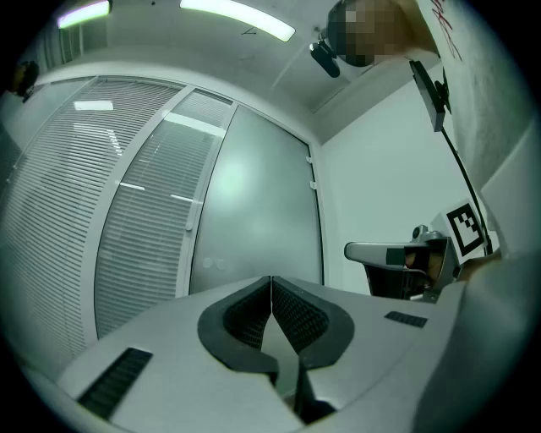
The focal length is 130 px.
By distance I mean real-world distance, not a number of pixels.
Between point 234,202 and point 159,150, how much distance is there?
0.534m

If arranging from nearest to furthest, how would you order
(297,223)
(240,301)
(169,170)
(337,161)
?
(240,301) → (169,170) → (297,223) → (337,161)

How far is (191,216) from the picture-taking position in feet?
1.759

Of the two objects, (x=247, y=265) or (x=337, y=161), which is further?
(x=337, y=161)

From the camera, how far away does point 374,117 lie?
36.51 inches

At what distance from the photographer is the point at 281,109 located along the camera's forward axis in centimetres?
133.1

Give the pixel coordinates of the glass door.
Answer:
(257, 211)

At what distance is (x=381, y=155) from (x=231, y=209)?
1.296m

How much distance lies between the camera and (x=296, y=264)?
773 mm

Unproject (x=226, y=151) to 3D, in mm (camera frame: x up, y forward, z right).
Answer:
(411, 751, -289)

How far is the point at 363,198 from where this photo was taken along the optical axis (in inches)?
37.12

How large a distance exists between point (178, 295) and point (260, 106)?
5.447 ft

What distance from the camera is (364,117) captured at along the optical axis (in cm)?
102.2

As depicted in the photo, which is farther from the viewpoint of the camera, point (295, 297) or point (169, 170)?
point (169, 170)

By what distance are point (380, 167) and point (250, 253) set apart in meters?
1.223

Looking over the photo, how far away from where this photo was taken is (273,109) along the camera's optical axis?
4.002 feet

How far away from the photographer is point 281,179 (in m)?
0.932

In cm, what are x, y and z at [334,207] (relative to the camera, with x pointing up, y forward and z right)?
(7.5, 117.1, 62.1)
